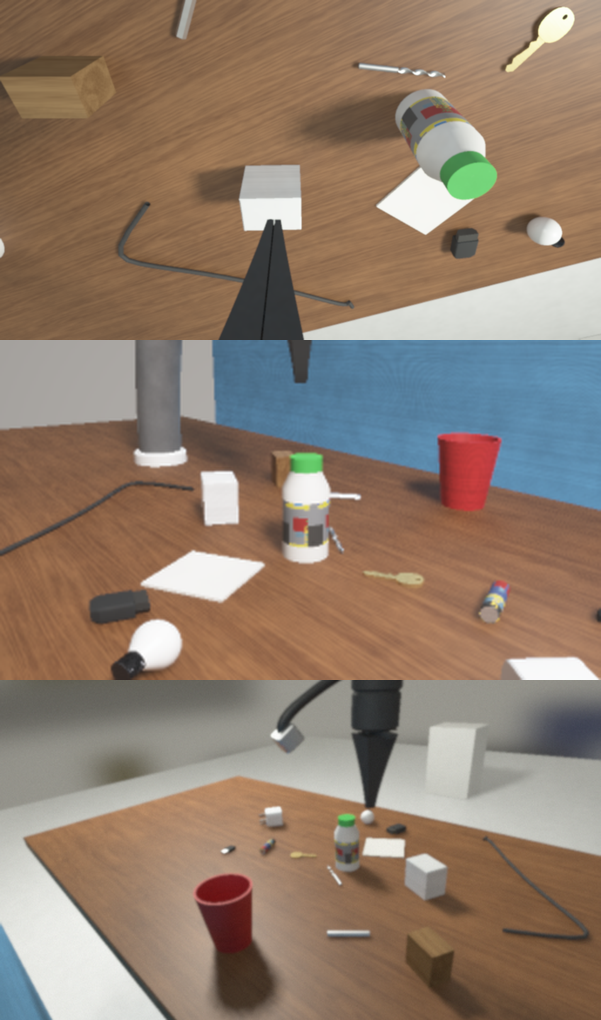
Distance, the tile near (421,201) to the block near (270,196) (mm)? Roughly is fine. roughly 167 mm
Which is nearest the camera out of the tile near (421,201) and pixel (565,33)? pixel (565,33)
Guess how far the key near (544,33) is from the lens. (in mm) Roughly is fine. roughly 238 mm
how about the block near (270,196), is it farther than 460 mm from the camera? no
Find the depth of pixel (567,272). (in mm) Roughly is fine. roughly 1672 mm
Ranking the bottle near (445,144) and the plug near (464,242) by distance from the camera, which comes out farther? the plug
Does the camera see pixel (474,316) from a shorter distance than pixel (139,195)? no
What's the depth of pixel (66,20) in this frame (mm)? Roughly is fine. roughly 227 mm
